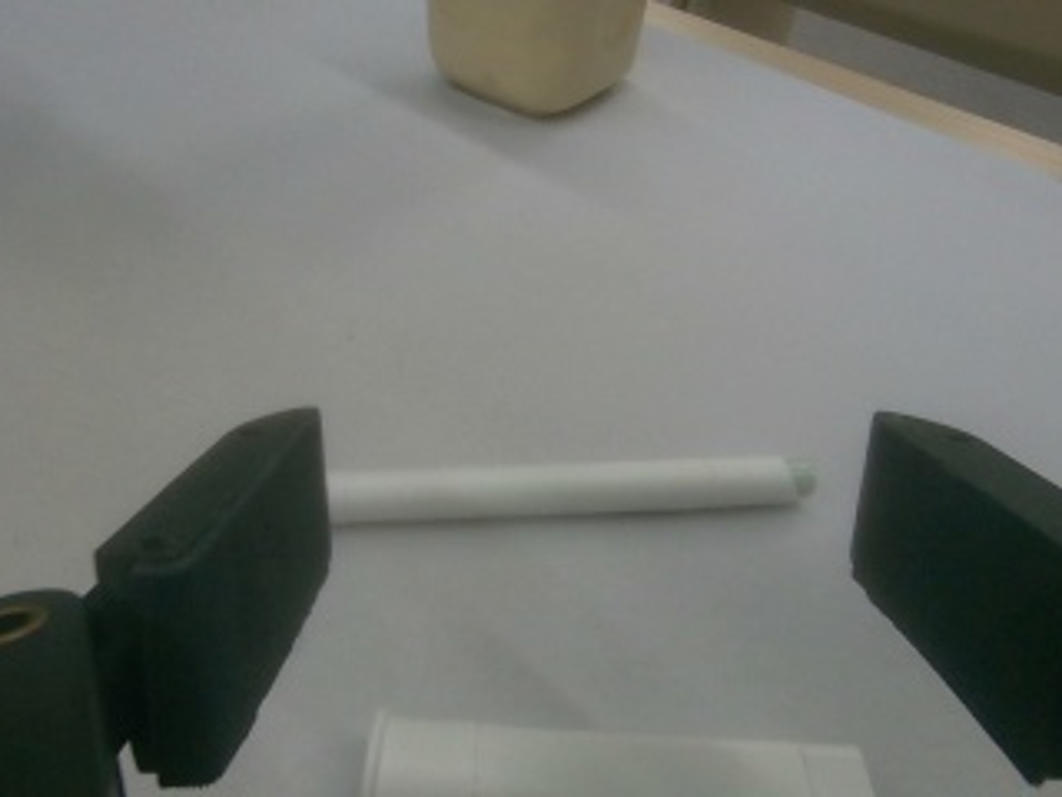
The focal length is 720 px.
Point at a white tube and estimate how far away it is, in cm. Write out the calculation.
Position in the image: (433, 758)
Endpoints: (370, 755), (861, 755)
Apparent size = 861 - 370 = 491 px
True size ≈ 8.7 cm
Distance = focal length · true size / apparent size = 720 · 8.7 / 491 = 12.8 cm
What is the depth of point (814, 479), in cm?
19.6
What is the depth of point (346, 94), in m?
0.338
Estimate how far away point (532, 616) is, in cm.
16.7
